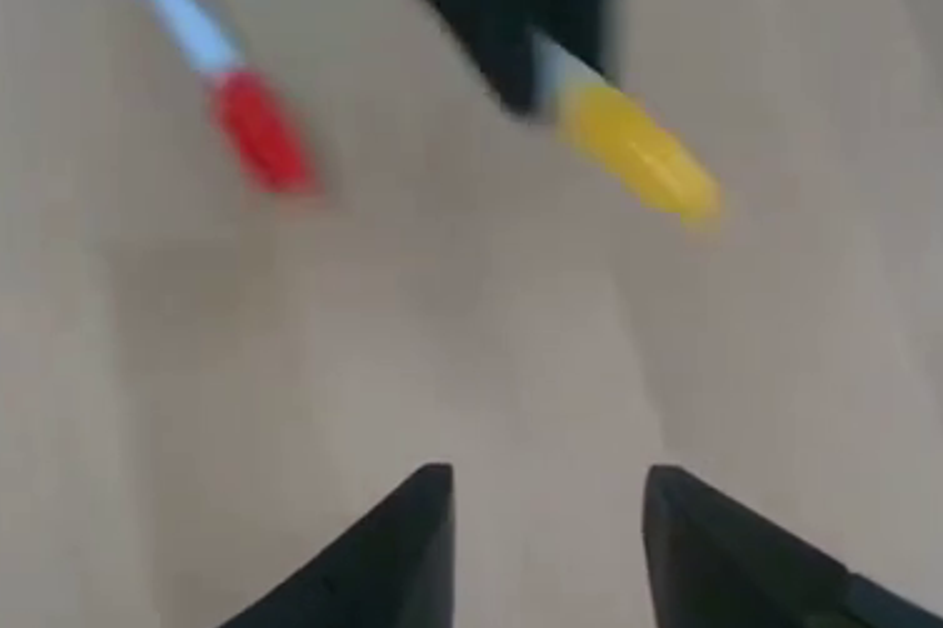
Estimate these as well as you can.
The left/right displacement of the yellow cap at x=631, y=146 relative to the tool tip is 16 mm to the right.
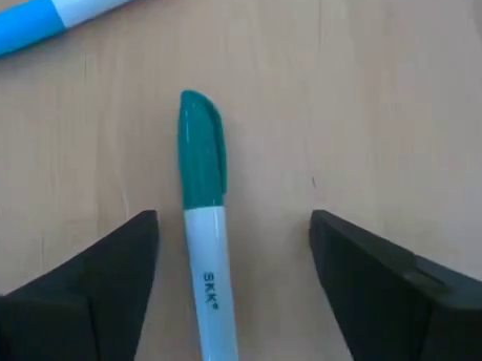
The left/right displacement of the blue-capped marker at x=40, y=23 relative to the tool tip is 61 mm to the left.
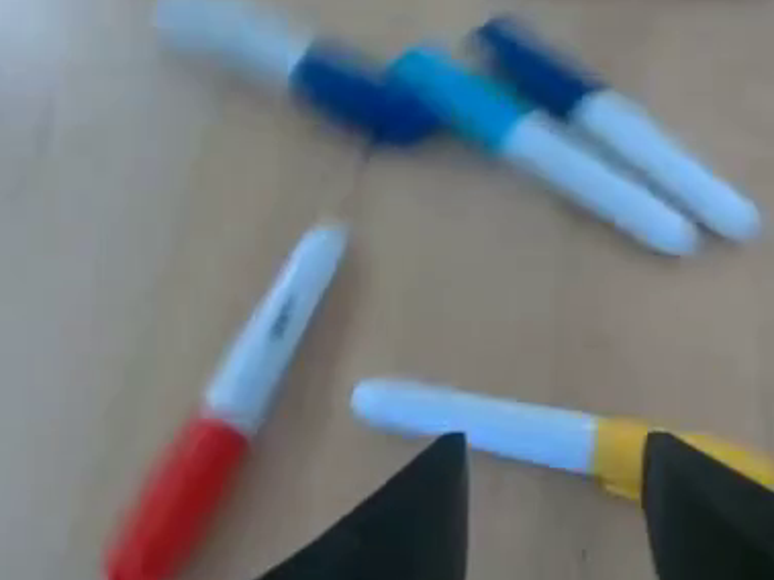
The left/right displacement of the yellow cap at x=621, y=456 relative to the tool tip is 17 mm to the right.
